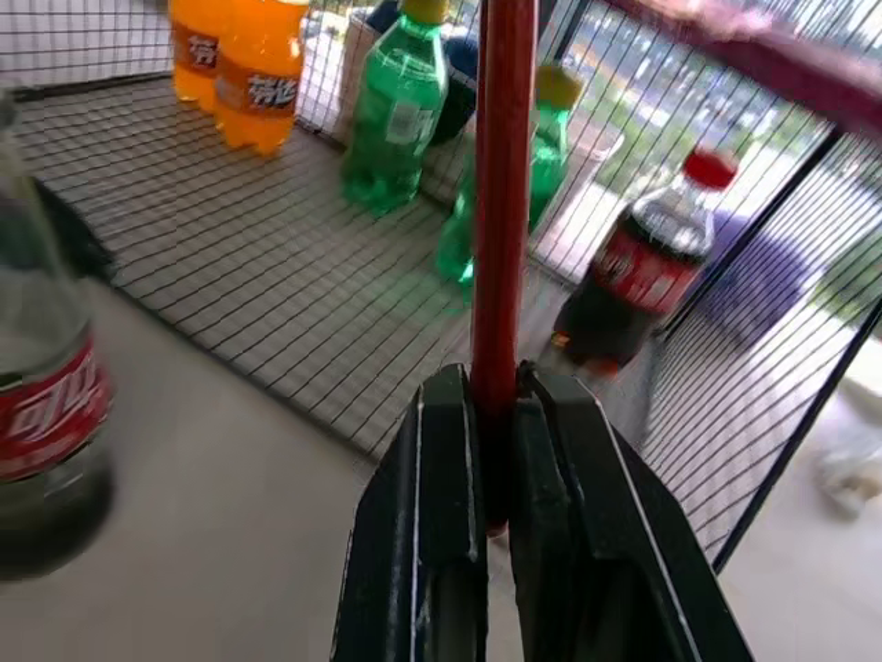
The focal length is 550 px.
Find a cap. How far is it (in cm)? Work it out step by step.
Position in the image: (711, 168)
Edge pixels: (686, 160), (733, 176)
Size in the image = √((733 − 686)² + (176 − 160)²) = 50 px
Real size ≈ 2.6 cm
Depth = focal length × real size ÷ size in the image = 550 × 2.6 ÷ 50 = 28.6 cm
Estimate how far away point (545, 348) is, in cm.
38.0
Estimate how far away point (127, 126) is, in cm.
39.6
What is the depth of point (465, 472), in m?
0.066
